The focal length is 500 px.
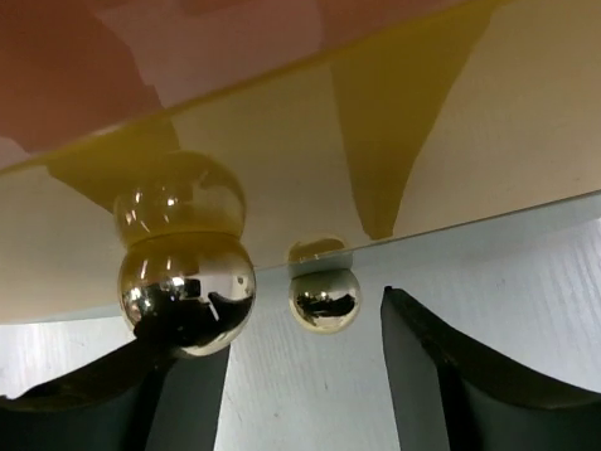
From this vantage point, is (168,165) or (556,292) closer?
(168,165)

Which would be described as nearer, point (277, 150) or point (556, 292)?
point (277, 150)

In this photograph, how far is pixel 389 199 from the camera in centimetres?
10.1

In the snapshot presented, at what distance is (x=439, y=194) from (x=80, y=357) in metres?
0.221

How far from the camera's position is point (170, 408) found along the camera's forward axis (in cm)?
8.5

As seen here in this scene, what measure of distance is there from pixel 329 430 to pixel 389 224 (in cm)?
12.4

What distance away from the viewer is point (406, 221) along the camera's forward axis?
0.115 m

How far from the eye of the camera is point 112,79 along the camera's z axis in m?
0.061

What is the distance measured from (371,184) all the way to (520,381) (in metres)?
0.042

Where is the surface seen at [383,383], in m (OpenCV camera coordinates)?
(0.034, 0.064, 0.201)

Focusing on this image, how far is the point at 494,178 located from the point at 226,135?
0.056 m

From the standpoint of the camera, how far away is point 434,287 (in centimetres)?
20.0

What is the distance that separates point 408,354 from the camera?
4.05 inches

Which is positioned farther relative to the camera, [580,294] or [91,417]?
[580,294]

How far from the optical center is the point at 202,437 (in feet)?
0.355

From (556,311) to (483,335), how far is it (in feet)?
0.091

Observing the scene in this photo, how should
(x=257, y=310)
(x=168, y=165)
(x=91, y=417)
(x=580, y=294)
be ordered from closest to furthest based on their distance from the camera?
(x=91, y=417)
(x=168, y=165)
(x=580, y=294)
(x=257, y=310)

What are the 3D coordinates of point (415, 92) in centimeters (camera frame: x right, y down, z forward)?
(1.6, -1.8, 6.8)

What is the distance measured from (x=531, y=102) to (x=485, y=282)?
133 mm

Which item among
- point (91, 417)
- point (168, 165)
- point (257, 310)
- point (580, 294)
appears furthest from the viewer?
point (257, 310)

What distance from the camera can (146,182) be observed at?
0.262 ft

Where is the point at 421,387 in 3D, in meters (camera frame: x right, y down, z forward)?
(0.023, 0.030, 0.093)

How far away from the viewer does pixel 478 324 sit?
19.2 cm
